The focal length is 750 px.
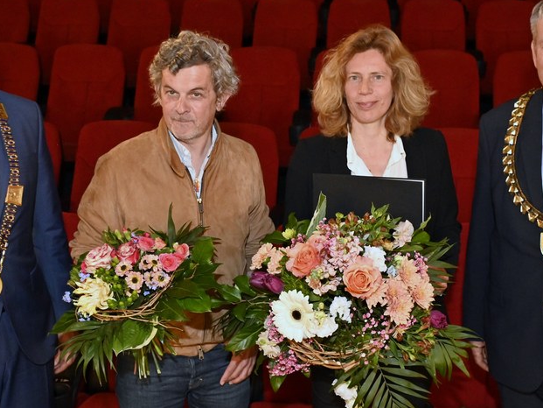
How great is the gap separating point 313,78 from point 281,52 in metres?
0.30

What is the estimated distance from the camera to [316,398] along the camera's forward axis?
190 cm

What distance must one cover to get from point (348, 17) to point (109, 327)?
3.77 m

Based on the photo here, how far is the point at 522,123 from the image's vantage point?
196cm

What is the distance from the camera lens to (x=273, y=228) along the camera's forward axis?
2062mm

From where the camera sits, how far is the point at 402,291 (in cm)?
158

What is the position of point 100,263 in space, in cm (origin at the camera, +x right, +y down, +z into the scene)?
(-37, 13, 161)

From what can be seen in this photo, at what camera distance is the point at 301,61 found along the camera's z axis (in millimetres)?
4789

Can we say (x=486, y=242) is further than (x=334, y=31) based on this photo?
No

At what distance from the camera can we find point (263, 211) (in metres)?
2.04

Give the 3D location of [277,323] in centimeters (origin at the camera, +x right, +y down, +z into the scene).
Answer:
(1, 25, 157)

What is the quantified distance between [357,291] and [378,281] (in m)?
0.05

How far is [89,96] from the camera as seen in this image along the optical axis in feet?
14.0

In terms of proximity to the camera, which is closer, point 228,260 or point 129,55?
point 228,260

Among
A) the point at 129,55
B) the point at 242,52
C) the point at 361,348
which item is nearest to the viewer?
the point at 361,348

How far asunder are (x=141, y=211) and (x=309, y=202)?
17.4 inches

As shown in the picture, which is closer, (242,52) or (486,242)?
(486,242)

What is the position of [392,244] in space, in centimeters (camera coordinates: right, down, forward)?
(27, 9, 167)

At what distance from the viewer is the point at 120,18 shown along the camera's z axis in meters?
5.08

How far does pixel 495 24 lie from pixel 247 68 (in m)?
1.84

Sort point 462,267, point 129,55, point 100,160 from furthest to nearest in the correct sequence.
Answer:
point 129,55
point 462,267
point 100,160

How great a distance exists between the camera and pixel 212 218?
6.32ft

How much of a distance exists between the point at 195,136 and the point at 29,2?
4.39 metres
